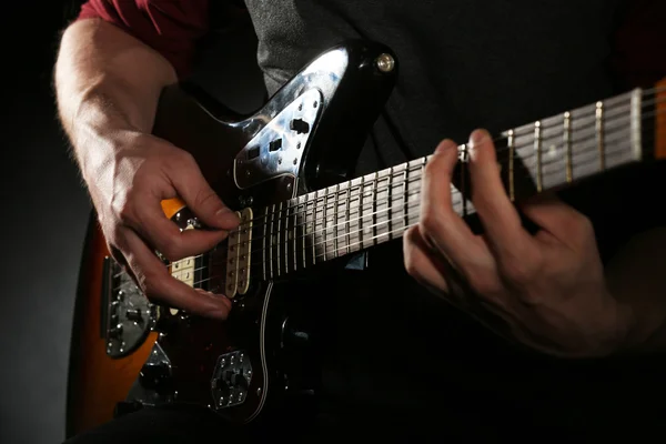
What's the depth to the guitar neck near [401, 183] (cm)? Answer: 103.3 cm.
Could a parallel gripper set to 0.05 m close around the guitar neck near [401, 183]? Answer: No.
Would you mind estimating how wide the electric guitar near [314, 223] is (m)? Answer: 0.365 m.
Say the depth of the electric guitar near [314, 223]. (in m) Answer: 1.129 m.
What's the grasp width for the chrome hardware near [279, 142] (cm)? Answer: 5.7 cm.
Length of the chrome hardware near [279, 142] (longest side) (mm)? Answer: 141 mm.
